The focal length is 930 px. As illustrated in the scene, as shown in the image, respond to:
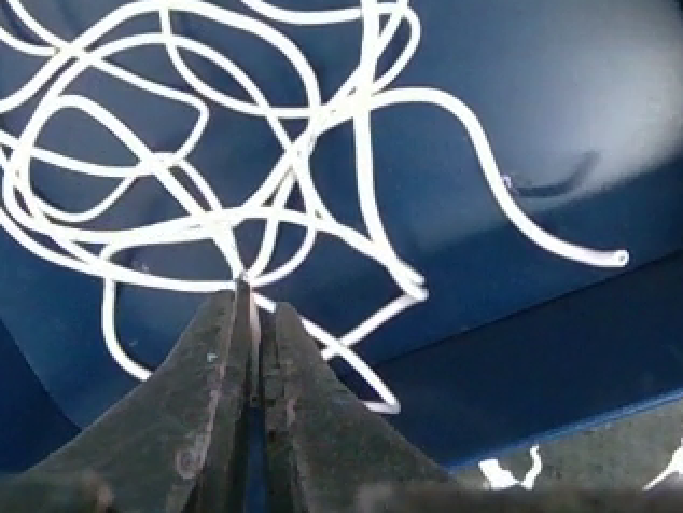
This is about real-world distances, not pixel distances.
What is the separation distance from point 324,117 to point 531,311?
0.215ft

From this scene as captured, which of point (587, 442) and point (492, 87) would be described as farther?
point (587, 442)

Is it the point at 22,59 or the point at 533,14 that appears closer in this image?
the point at 533,14

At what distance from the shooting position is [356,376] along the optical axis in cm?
23.0

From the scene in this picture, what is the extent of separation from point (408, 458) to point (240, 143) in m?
0.141

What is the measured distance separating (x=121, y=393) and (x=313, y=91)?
10.1 cm

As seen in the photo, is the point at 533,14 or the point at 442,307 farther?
the point at 442,307

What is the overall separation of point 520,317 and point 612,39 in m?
0.065

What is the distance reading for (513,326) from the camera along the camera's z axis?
8.56 inches

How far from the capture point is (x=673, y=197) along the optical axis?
0.671 feet

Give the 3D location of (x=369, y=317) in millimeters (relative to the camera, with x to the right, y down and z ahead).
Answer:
(6, 14, 226)

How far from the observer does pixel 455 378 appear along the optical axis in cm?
20.7

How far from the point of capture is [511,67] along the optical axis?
0.653 feet

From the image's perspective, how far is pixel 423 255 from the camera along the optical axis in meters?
0.219

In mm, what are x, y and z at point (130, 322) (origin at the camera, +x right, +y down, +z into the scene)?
(-55, 17, 241)

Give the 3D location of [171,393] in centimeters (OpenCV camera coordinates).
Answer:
(-1.8, 1.5, 10.1)

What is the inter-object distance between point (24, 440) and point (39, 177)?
68 mm

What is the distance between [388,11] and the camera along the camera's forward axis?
7.78 inches

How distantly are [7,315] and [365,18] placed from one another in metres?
0.126

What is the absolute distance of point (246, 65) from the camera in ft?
0.681

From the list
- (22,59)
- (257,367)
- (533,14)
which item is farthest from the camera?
(22,59)

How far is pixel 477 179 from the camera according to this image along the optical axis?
0.690ft

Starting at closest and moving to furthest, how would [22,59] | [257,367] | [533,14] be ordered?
[257,367]
[533,14]
[22,59]
